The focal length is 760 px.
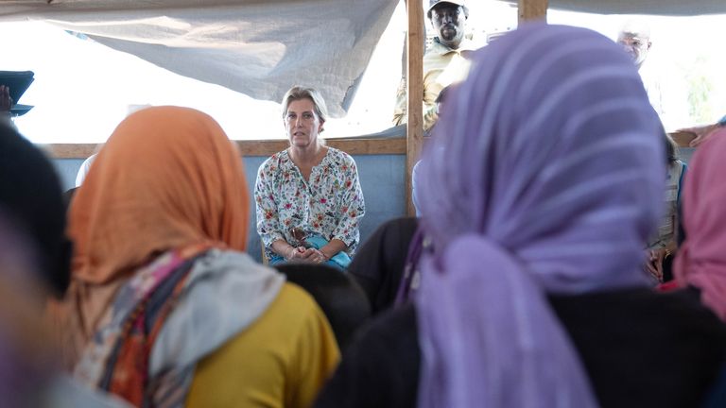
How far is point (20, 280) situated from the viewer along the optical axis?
632mm

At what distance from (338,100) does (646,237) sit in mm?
3513

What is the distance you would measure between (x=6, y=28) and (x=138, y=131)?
12.6 feet

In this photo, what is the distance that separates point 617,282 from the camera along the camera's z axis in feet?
2.84

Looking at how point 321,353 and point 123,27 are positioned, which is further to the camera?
point 123,27

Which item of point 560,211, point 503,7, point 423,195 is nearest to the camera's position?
point 560,211

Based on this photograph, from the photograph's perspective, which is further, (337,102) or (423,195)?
(337,102)

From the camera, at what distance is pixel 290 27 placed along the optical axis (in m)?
4.36

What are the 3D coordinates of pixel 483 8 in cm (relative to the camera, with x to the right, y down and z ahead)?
(70, -113, 439)

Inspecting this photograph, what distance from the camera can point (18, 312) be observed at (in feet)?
1.98

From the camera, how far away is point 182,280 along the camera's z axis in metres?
1.09

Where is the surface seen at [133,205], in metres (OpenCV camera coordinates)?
(-0.34, 0.00, 1.12)

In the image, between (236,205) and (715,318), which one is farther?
(236,205)

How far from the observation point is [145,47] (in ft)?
14.7

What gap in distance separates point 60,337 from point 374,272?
0.62 metres

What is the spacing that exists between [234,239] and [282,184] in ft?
8.41

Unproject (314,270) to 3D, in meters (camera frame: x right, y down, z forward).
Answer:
(-0.09, 0.13, 1.46)

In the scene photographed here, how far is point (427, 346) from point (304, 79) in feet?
12.1

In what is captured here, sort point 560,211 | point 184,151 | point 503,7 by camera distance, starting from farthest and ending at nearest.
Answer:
1. point 503,7
2. point 184,151
3. point 560,211

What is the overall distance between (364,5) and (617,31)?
1386 millimetres

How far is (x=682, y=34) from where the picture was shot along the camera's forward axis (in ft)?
13.6

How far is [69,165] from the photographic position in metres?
4.40

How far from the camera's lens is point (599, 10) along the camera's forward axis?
4156mm
